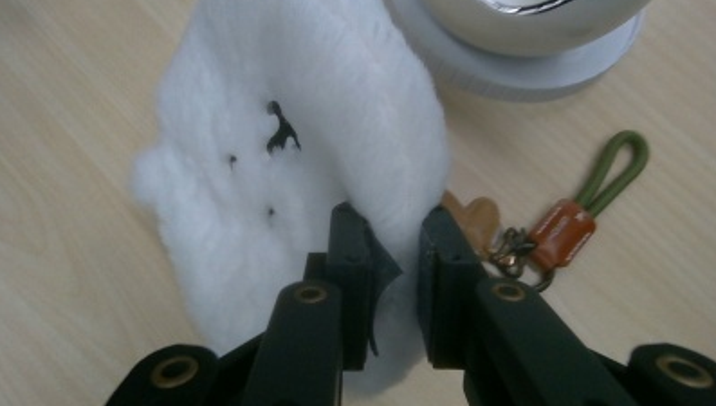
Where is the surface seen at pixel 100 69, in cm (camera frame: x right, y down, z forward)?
(-15.3, -7.9, 22.8)

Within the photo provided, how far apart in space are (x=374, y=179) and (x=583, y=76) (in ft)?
0.683

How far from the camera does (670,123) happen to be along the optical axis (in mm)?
246

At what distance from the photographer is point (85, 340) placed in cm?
19.4

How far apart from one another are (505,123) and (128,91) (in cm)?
22.5

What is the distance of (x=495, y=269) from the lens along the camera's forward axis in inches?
8.39

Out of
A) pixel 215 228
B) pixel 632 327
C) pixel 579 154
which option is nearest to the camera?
pixel 215 228

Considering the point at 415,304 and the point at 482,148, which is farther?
the point at 482,148

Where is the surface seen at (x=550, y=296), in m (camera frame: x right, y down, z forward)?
(0.105, 0.051, 0.214)

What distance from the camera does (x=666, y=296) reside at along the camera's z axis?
8.63 inches

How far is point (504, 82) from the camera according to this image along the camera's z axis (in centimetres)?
23.3

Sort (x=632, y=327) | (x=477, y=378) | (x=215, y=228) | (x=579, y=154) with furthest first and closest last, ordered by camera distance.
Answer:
(x=579, y=154), (x=632, y=327), (x=215, y=228), (x=477, y=378)

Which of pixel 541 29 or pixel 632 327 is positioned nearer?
pixel 541 29

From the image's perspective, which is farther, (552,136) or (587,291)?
(552,136)

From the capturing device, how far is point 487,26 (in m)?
0.189

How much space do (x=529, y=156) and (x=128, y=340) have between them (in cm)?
24.1

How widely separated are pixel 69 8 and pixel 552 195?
313 millimetres

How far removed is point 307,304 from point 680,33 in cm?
32.5

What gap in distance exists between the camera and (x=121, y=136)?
0.220 metres

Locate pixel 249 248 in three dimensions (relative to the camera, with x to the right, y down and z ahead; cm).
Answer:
(-4.4, 1.8, 15.8)

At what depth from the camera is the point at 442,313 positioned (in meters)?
0.077

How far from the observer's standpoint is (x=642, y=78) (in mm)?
253

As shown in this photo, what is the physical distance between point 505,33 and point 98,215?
0.756 ft
